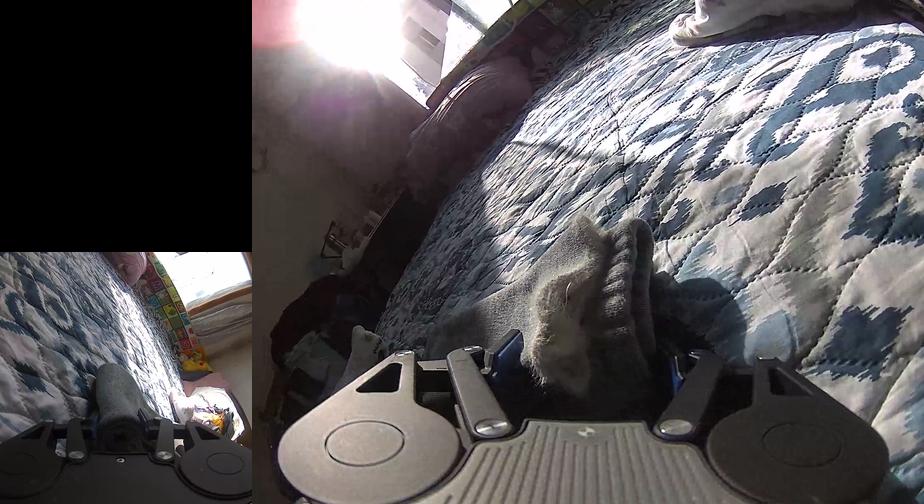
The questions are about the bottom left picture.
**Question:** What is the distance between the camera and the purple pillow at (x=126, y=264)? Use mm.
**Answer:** 891

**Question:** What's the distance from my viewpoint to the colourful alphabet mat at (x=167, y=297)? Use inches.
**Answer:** 59.7

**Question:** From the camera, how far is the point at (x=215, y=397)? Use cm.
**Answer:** 106.8

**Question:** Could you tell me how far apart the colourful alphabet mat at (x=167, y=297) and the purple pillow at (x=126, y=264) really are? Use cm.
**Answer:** 79.4

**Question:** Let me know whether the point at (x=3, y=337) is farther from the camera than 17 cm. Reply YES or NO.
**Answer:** NO

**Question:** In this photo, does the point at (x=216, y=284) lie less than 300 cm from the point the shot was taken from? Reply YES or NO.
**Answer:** YES

